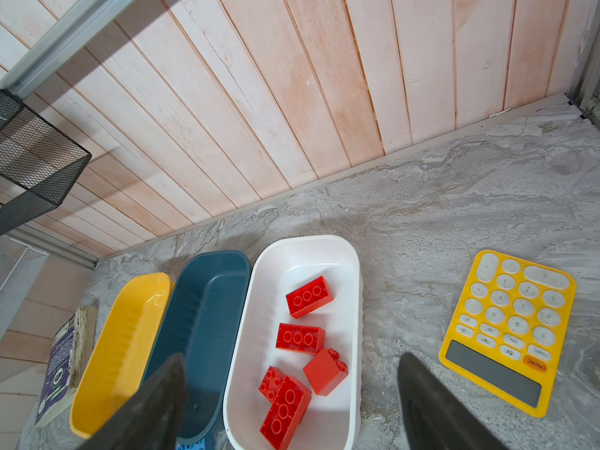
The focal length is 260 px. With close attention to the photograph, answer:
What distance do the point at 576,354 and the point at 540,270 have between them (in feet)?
0.25

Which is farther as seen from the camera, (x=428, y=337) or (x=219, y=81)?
(x=219, y=81)

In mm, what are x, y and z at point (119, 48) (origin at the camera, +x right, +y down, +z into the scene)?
(-261, -239, 362)

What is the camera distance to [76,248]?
0.78m

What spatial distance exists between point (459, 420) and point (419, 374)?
1.6 cm

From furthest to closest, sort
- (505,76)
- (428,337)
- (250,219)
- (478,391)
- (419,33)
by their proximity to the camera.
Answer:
(250,219)
(505,76)
(419,33)
(428,337)
(478,391)

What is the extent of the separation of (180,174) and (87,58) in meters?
0.23

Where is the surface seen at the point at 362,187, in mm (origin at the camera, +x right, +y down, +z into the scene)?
(108, -62, 464)

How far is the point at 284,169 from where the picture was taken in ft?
1.76

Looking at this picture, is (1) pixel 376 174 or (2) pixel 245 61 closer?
(2) pixel 245 61

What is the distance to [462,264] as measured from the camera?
33.9cm

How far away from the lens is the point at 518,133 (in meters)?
0.39

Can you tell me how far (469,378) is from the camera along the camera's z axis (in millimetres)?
273

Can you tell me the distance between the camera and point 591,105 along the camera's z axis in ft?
1.21

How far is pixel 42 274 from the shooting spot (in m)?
0.71

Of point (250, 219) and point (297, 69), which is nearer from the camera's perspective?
point (297, 69)

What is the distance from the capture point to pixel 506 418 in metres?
0.26

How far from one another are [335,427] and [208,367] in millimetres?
220

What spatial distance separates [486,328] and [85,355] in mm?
747

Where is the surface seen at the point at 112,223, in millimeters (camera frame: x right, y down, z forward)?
(-502, -4, 682)

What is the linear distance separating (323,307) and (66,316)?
0.81 m

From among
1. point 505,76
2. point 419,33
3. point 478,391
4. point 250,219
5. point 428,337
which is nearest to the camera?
point 478,391

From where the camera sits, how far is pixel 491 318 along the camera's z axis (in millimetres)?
288
